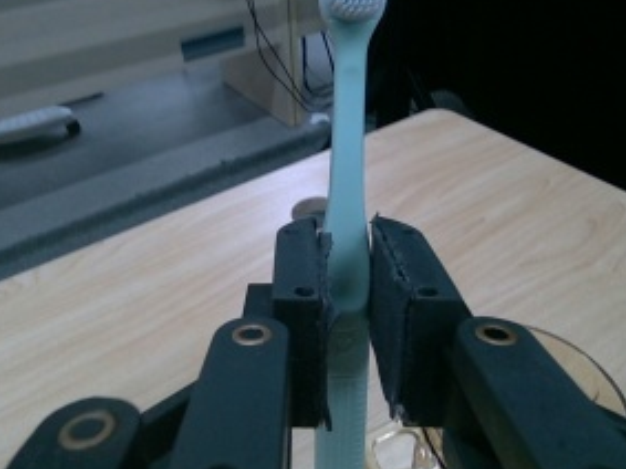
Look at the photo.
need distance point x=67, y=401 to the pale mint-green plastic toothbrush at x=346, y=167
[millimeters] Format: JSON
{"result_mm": 287}
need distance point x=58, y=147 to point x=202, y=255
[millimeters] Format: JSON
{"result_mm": 1617}
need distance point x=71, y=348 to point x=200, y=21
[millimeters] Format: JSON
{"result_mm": 1269}
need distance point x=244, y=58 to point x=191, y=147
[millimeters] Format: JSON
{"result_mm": 428}
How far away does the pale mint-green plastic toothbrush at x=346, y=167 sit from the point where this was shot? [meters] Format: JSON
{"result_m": 0.108}
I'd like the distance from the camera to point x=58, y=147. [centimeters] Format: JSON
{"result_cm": 174.0}
